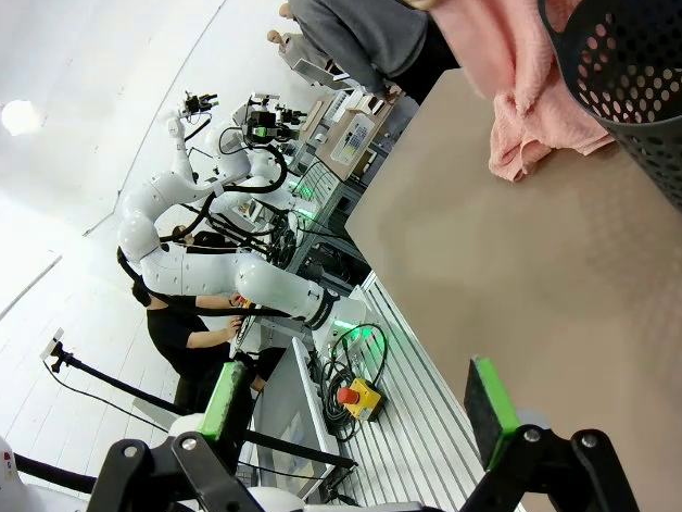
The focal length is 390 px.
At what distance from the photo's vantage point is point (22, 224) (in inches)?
113.41

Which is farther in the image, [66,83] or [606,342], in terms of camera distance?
[66,83]

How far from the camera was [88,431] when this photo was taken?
5.999 ft

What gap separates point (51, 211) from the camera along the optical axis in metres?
3.276

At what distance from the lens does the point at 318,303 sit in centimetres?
108.1

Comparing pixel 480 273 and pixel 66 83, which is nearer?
pixel 480 273

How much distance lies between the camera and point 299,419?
3.669 ft

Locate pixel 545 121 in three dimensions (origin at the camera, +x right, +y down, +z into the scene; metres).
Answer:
(0.309, -0.206, 0.515)

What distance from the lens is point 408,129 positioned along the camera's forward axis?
1144 mm

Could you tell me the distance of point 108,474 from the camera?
7.3 centimetres

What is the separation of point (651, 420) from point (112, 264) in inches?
159.08

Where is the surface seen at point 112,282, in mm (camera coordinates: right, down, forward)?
(-2115, 231, 3199)

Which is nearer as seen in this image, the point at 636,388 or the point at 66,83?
the point at 636,388

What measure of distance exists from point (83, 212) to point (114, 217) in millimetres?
376

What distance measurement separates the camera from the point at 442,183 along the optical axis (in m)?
0.833

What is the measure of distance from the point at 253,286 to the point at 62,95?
3.490 meters

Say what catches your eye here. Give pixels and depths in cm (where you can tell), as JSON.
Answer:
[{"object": "basket", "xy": [635, 85], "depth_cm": 31.9}, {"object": "towel", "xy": [521, 95]}]

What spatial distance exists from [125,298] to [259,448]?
8.139 feet
